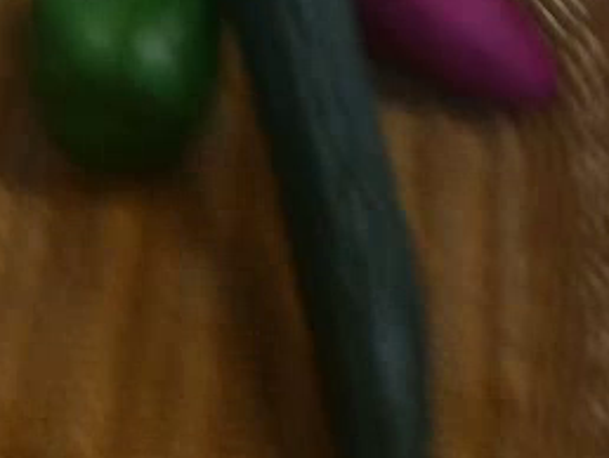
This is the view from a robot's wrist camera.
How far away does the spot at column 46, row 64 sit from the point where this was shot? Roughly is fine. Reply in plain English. The camera is separated from the spot at column 46, row 64 by 18 inches.
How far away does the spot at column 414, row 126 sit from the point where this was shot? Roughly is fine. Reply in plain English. The camera is separated from the spot at column 414, row 126 by 19 inches.
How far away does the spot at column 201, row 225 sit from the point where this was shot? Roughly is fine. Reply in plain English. The camera is separated from the spot at column 201, row 225 by 18 inches.
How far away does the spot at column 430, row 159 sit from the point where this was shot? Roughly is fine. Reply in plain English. The camera is separated from the spot at column 430, row 159 by 19 inches.
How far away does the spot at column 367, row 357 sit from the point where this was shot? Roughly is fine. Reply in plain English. The camera is separated from the spot at column 367, row 357 by 15 inches.
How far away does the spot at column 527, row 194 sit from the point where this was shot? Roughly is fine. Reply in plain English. The camera is separated from the spot at column 527, row 194 by 18 inches.
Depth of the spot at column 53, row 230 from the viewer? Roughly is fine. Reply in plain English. In camera coordinates, the spot at column 53, row 230 has a depth of 18 inches.
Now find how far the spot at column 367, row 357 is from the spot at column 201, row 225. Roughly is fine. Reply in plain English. The spot at column 367, row 357 lies at a distance from the spot at column 201, row 225 of about 4 inches.
